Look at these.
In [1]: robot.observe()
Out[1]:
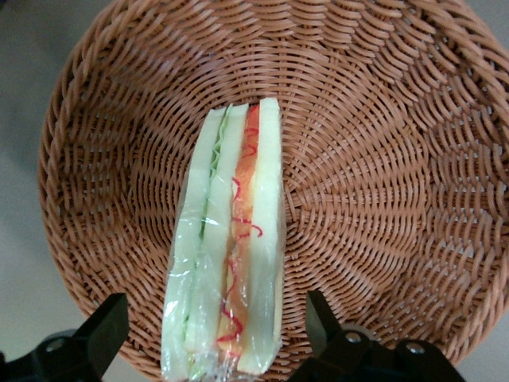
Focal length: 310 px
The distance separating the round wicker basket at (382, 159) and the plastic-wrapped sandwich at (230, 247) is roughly 12.3 cm.
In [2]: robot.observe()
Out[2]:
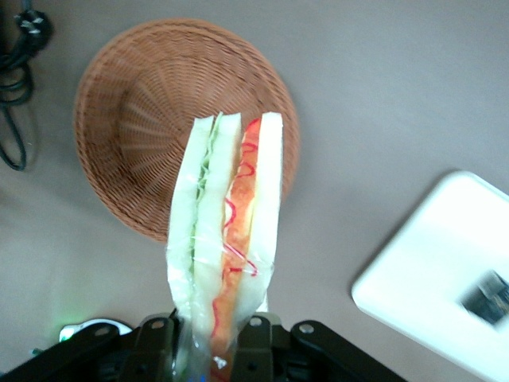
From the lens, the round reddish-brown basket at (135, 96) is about 42.5 cm away.
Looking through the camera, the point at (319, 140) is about 43.8 cm away.
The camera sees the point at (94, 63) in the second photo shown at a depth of 37.5 cm.
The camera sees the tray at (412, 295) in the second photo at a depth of 50.7 cm.
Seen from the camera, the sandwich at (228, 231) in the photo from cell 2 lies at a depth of 12.2 cm.
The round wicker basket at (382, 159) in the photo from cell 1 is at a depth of 20.5 cm.
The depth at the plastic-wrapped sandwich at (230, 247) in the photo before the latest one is 14.4 cm.
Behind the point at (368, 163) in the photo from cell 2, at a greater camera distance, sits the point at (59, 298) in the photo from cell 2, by 12.4 cm.
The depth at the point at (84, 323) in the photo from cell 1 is 11.5 cm.
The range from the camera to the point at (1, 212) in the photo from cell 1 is 26.9 cm.
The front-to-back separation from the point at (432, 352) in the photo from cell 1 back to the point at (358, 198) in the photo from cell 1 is 11.6 cm.
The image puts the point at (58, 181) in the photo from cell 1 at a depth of 19.7 cm.
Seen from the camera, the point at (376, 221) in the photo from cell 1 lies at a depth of 21.4 cm.
